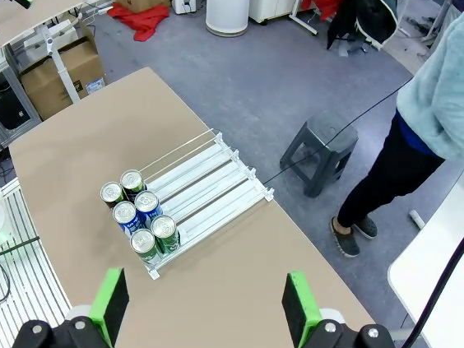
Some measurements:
Camera directions only: what left/right, up/down and forward/back move takes the green can at (163,225) to the blue can at (124,211)? I need it in centimeters. Roughly is fine.

left by 9, up by 3, forward by 1

Does the width of the green can at (163,225) fall short of 3 centimeters?

Nope

